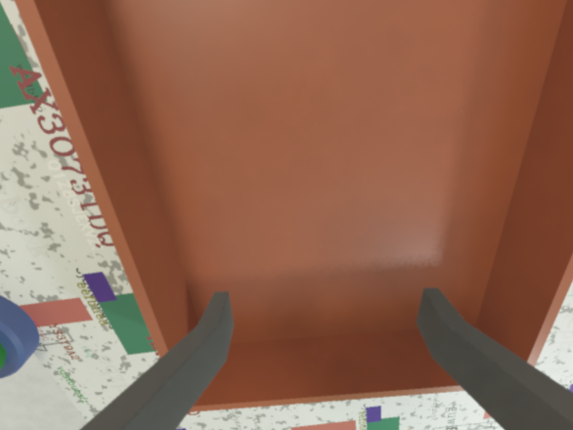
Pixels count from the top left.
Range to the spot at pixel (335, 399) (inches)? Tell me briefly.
The range from the camera to the spot at pixel (335, 399) is 8.7in.
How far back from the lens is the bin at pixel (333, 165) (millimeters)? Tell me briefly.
The distance between the lens and the bin at pixel (333, 165) is 197mm.
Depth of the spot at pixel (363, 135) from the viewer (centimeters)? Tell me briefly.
The spot at pixel (363, 135) appears at a camera distance of 18.9cm.
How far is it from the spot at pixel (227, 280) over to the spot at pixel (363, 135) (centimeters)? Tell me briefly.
Going straight from the spot at pixel (227, 280) to the spot at pixel (363, 135) covers 14.6cm.
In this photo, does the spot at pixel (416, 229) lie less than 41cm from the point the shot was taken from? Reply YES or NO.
YES
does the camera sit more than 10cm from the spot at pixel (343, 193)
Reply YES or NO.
YES
